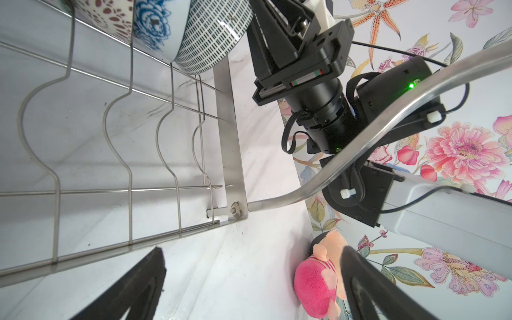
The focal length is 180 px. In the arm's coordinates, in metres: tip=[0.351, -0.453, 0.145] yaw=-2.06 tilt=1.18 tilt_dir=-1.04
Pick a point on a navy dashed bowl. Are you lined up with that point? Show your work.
Navy dashed bowl: pixel (211, 41)
Where the gripper would land if it went straight down: (139, 254)
Error right in the picture ≈ -0.028 m (measured in the arm's xy plane; from this camera angle, the point appears right of the landing spot)
Error up in the picture ≈ 0.150 m
Picture right, in the arm's axes = (cos(yaw), sin(yaw)) = (cos(-2.06), sin(-2.06)) = (-0.470, -0.883)
Picture up, in the arm's axes = (-sin(yaw), cos(yaw)) = (0.883, -0.470)
Move = error right × picture right + error up × picture up = -0.028 × (-0.470, -0.883) + 0.150 × (0.883, -0.470) = (0.146, -0.046) m
New position = tip + move = (0.351, -0.453) + (0.146, -0.046) = (0.497, -0.499) m
Length of the move = √(0.146² + (-0.046)²) = 0.153 m
Lined up (within 0.02 m)? 0.153 ≥ 0.02, so no
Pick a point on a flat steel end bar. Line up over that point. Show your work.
Flat steel end bar: pixel (232, 139)
Where the gripper would land if it went straight down: (139, 254)
Error right in the picture ≈ 0.048 m
Error up in the picture ≈ 0.114 m
Picture right, in the arm's axes = (cos(yaw), sin(yaw)) = (cos(-2.06), sin(-2.06)) = (-0.470, -0.883)
Picture up, in the arm's axes = (-sin(yaw), cos(yaw)) = (0.883, -0.470)
Move = error right × picture right + error up × picture up = 0.048 × (-0.470, -0.883) + 0.114 × (0.883, -0.470) = (0.078, -0.096) m
New position = tip + move = (0.351, -0.453) + (0.078, -0.096) = (0.429, -0.549) m
Length of the move = √(0.078² + (-0.096)²) = 0.124 m
Already lined up (within 0.02 m)? 0.124 ≥ 0.02, so no
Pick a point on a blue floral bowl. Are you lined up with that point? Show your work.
Blue floral bowl: pixel (155, 27)
Where the gripper would land if it went straight down: (139, 254)
Error right in the picture ≈ -0.062 m (measured in the arm's xy plane; from this camera angle, the point appears right of the landing spot)
Error up in the picture ≈ 0.149 m
Picture right, in the arm's axes = (cos(yaw), sin(yaw)) = (cos(-2.06), sin(-2.06)) = (-0.470, -0.883)
Picture up, in the arm's axes = (-sin(yaw), cos(yaw)) = (0.883, -0.470)
Move = error right × picture right + error up × picture up = -0.062 × (-0.470, -0.883) + 0.149 × (0.883, -0.470) = (0.161, -0.015) m
New position = tip + move = (0.351, -0.453) + (0.161, -0.015) = (0.512, -0.468) m
Length of the move = √(0.161² + (-0.015)²) = 0.162 m
Lined up (within 0.02 m)? 0.162 ≥ 0.02, so no
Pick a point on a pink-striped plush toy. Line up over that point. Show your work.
Pink-striped plush toy: pixel (315, 288)
Where the gripper would land if it went straight down: (139, 254)
Error right in the picture ≈ 0.283 m
Error up in the picture ≈ -0.058 m
Picture right, in the arm's axes = (cos(yaw), sin(yaw)) = (cos(-2.06), sin(-2.06)) = (-0.470, -0.883)
Picture up, in the arm's axes = (-sin(yaw), cos(yaw)) = (0.883, -0.470)
Move = error right × picture right + error up × picture up = 0.283 × (-0.470, -0.883) + (-0.058) × (0.883, -0.470) = (-0.184, -0.223) m
New position = tip + move = (0.351, -0.453) + (-0.184, -0.223) = (0.167, -0.676) m
Length of the move = √((-0.184)² + (-0.223)²) = 0.289 m
Already lined up (within 0.02 m)? 0.289 ≥ 0.02, so no
